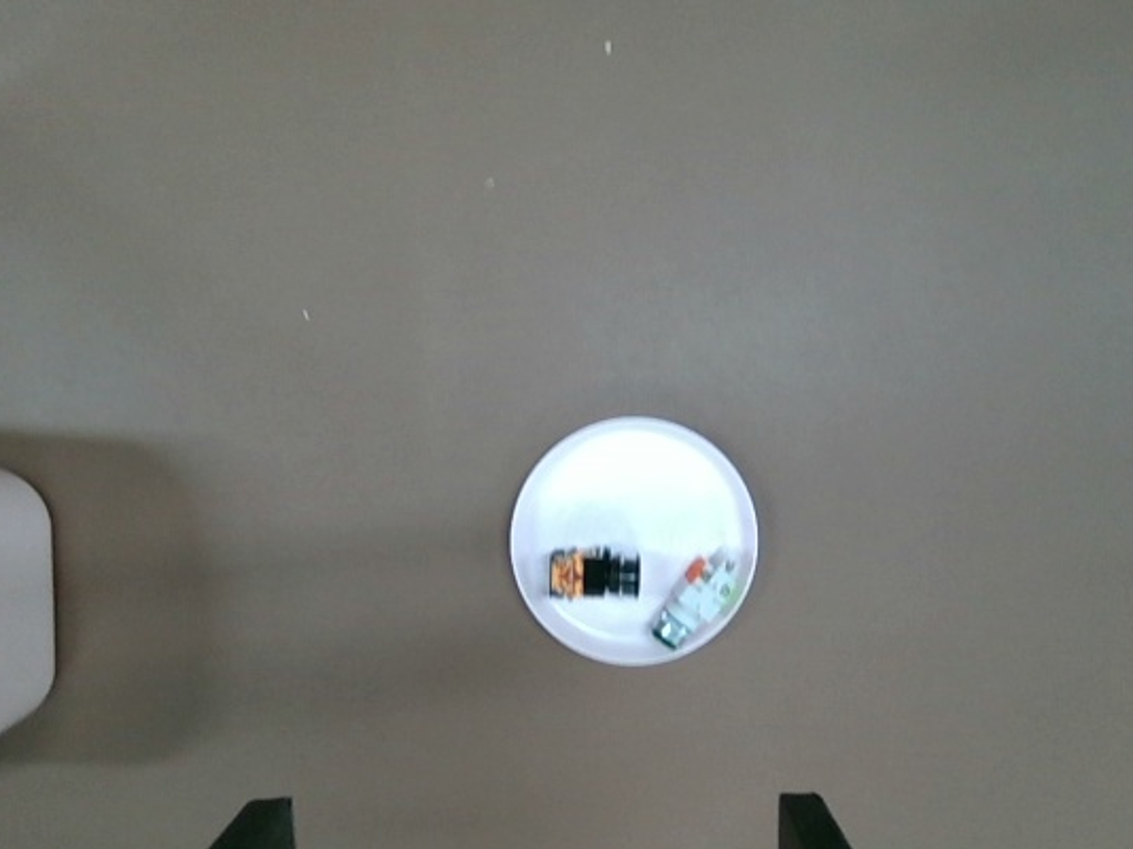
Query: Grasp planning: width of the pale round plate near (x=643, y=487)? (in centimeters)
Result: about 18.5 cm
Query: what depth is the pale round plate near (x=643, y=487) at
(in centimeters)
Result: about 62.4 cm
